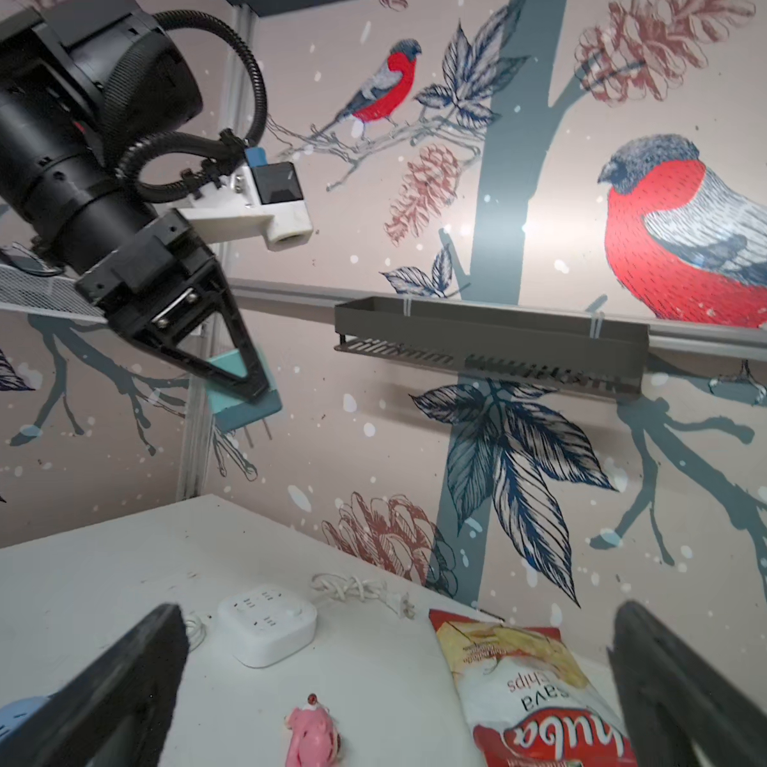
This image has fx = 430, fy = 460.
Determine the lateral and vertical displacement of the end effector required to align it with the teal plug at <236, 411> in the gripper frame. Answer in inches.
4.0 inches to the left, 2.2 inches down
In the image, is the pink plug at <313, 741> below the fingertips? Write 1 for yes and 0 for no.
1
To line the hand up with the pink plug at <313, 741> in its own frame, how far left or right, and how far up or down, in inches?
2.7 inches to the left, 12.9 inches down
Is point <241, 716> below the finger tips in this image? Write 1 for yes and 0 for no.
1
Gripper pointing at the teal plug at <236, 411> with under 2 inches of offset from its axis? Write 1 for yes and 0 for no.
0
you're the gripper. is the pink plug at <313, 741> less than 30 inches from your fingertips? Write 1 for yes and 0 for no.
1
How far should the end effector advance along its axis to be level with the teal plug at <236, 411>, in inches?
6.9 inches
